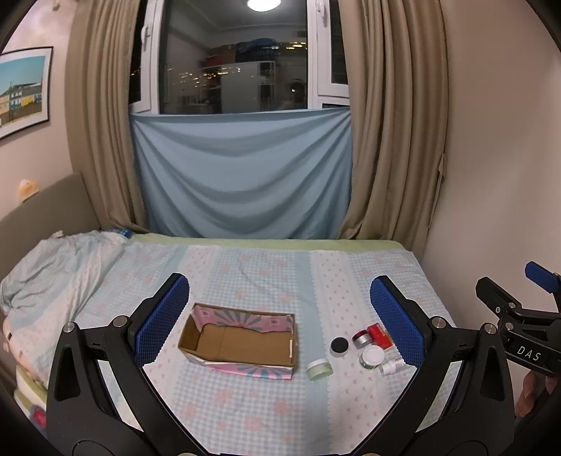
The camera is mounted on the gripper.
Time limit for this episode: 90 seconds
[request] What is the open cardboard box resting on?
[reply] The patterned bedding
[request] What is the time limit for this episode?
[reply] The time limit for this episode is 90 seconds.
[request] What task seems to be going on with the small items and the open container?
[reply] Probably packing items into a box
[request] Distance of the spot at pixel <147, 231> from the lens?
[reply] 117.6 cm
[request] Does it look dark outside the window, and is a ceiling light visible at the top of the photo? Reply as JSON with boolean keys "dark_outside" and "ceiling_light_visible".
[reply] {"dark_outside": true, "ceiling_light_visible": true}
